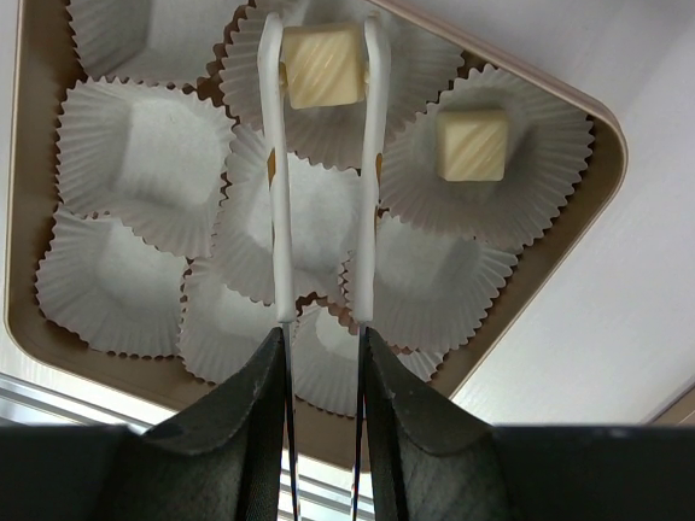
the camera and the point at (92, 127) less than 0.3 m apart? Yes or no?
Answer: Yes
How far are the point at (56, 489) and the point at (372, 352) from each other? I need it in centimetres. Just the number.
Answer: 9.5
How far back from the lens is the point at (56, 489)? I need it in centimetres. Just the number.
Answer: 3.0
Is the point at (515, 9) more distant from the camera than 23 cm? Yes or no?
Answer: No
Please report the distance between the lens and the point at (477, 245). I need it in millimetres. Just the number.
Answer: 207
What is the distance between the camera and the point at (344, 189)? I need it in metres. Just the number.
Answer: 0.210
